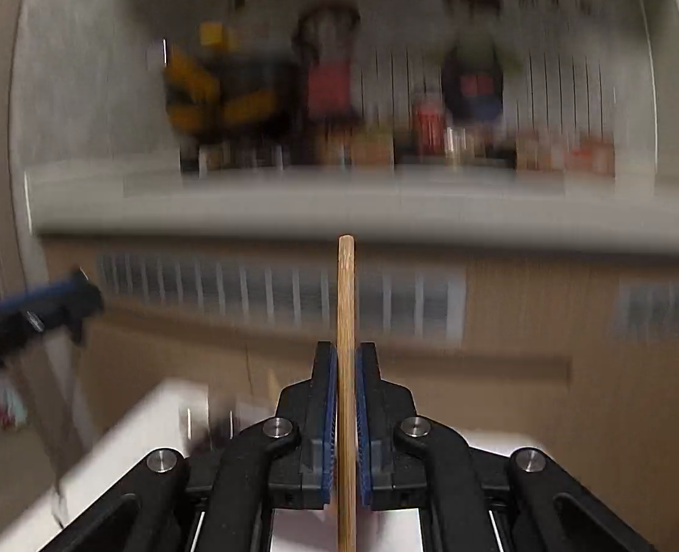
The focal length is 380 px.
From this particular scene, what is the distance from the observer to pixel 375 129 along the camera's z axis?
0.898 m

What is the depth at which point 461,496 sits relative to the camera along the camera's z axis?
0.206ft

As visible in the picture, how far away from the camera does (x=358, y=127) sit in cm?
90.6

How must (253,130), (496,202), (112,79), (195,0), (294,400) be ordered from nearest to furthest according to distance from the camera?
(294,400)
(496,202)
(253,130)
(112,79)
(195,0)

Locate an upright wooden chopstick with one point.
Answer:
(345,305)

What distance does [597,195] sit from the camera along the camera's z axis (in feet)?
1.001

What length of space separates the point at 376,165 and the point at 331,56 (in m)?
0.320

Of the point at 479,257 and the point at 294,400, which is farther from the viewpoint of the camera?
the point at 479,257

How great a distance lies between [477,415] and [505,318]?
14.0cm

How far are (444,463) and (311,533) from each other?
276 millimetres

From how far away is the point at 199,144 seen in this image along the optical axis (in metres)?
0.654

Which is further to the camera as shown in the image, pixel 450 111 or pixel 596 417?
pixel 450 111

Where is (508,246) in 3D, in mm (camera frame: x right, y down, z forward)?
(180, -29, 372)

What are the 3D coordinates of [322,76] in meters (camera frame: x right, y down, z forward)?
(-0.047, -0.523, 0.888)

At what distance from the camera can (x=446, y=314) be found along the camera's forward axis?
0.413 metres

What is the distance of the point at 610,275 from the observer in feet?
1.133

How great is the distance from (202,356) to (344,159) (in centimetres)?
62.2

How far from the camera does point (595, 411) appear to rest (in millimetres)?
392
